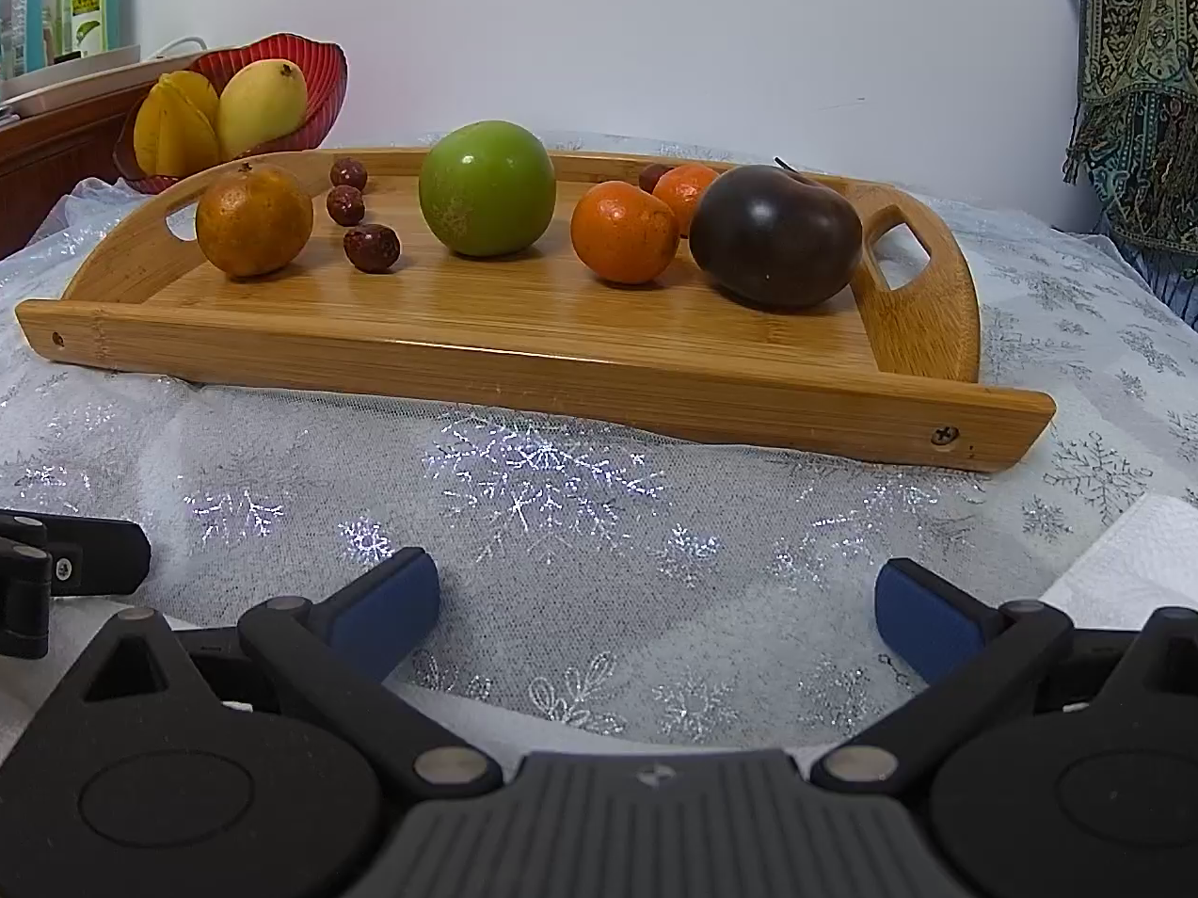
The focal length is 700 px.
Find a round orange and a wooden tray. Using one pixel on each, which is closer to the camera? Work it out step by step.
Round orange: at (622, 230), depth ≈ 24.9 cm
Wooden tray: at (706, 361), depth ≈ 18.0 cm
Depths: 18.0 < 24.9
Closer: wooden tray
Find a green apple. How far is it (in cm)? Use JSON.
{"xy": [487, 179], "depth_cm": 25.9}
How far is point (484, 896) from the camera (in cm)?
4.1
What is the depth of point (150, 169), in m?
0.418
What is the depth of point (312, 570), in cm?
14.9
